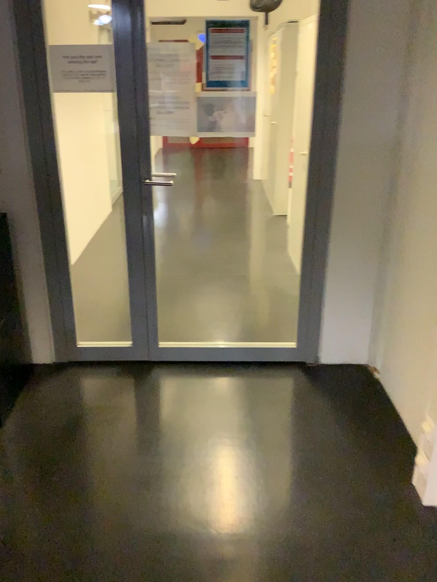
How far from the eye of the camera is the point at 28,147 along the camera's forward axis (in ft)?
8.55

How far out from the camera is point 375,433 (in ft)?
8.25

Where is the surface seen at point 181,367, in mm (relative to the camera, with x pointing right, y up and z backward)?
(-212, -432, -3094)

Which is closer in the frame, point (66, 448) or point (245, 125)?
point (66, 448)

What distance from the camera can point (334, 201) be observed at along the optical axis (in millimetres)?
2729

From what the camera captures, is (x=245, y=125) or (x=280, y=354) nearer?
(x=245, y=125)

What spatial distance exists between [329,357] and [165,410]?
38.9 inches

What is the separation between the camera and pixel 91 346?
3.10 metres

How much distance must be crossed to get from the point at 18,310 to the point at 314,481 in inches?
69.9

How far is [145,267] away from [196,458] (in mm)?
1043

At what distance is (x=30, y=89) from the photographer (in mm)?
2519

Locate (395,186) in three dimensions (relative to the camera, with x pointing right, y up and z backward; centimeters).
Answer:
(86, 51, -265)

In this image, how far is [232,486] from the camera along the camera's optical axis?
7.19 feet

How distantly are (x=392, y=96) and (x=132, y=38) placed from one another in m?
1.23

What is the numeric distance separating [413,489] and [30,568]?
1.45 meters

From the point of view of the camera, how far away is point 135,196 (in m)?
2.72

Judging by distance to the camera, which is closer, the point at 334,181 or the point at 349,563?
the point at 349,563

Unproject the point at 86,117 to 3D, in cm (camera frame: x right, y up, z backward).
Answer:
(-110, 145, -447)

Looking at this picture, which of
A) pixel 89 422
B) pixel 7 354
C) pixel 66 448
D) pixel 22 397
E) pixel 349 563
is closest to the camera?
pixel 349 563

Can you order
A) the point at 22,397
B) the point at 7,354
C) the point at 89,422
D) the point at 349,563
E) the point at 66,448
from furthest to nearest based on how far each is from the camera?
the point at 7,354
the point at 22,397
the point at 89,422
the point at 66,448
the point at 349,563

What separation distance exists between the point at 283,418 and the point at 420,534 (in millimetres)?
808

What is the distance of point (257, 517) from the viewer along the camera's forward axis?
205cm

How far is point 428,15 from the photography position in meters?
2.22
